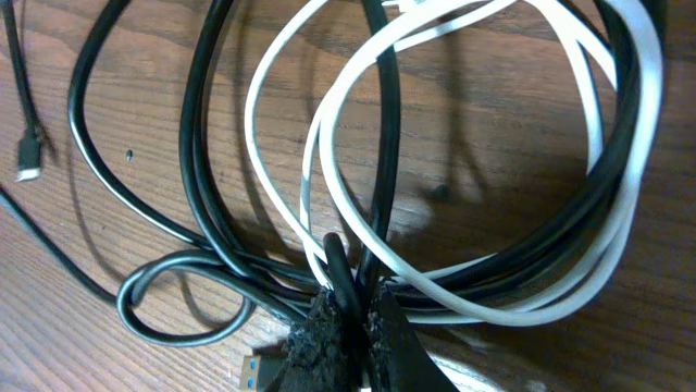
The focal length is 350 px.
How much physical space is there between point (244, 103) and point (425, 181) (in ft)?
0.244

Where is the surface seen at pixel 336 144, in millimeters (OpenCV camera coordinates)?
(-3, -16, 117)

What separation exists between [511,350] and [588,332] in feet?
0.063

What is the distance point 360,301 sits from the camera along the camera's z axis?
0.276 ft

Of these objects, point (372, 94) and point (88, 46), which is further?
point (88, 46)

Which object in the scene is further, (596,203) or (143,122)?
(143,122)

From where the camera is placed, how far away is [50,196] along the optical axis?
191 millimetres

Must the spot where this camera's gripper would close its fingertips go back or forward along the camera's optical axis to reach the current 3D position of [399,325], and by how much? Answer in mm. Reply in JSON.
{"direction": "back", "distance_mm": 27}

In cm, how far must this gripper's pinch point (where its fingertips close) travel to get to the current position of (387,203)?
3.5

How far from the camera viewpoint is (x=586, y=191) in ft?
0.264

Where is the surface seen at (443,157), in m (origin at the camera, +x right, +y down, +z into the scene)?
(0.028, -0.011, 0.102)

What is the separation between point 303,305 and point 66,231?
15.3cm

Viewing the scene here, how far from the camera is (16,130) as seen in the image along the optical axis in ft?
0.676

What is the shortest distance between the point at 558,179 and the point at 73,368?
0.786ft

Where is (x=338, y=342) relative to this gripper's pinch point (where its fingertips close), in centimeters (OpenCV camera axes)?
(-0.1, -0.5, -2.5)

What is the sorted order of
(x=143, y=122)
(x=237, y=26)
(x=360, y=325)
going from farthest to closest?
(x=143, y=122) > (x=237, y=26) > (x=360, y=325)

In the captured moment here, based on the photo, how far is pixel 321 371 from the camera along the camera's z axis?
6.0 centimetres

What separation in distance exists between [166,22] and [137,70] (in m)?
0.026

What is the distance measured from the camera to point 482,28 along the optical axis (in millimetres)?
97

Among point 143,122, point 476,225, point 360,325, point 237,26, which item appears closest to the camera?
point 360,325

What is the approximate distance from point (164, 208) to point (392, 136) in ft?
0.357

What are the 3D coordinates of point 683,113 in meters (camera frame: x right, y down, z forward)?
(0.077, -0.018, 0.079)

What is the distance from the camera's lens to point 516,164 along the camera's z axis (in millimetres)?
94

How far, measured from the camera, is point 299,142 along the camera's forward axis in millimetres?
123

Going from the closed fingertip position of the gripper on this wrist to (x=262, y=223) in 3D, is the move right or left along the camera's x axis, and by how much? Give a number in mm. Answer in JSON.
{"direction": "left", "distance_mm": 30}

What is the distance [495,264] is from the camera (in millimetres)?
89
